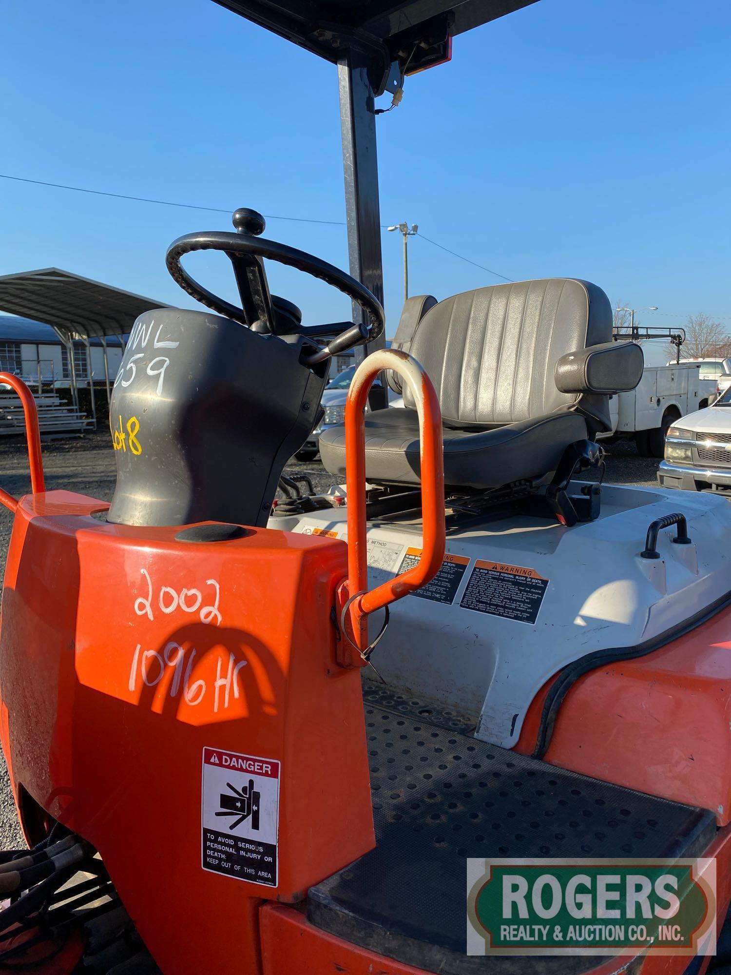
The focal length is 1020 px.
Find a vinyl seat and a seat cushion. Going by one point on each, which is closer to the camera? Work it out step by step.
Vinyl seat: at (501, 383), depth ≈ 217.4 cm
Seat cushion: at (460, 448), depth ≈ 174.9 cm
Depths: 174.9 < 217.4
Closer: seat cushion
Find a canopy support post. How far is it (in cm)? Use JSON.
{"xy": [360, 194], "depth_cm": 216.2}
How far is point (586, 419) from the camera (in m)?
1.940
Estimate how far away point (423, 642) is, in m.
1.704
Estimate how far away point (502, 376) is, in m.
2.174
